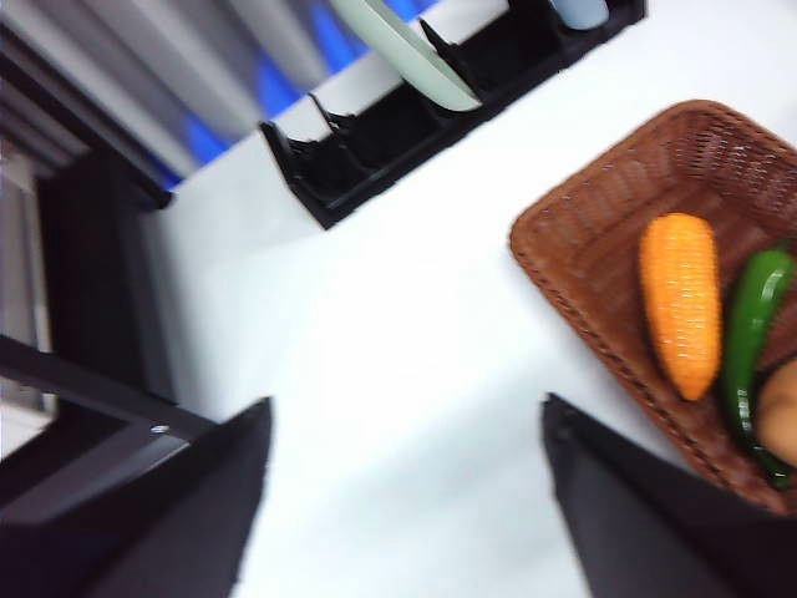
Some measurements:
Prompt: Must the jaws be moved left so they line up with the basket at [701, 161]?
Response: No.

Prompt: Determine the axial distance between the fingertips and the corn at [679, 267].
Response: Approximately 26.3cm.

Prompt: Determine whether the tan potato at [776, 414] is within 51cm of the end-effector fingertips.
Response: Yes.

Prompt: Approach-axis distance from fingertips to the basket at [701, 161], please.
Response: About 36.3cm, forward only.

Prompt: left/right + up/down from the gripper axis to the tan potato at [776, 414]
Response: You'd move 20.9cm right and 10.2cm down.

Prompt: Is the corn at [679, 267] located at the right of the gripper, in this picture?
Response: Yes.

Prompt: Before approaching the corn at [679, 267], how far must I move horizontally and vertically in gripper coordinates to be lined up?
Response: Move the gripper 18.8cm right and 4.5cm down.

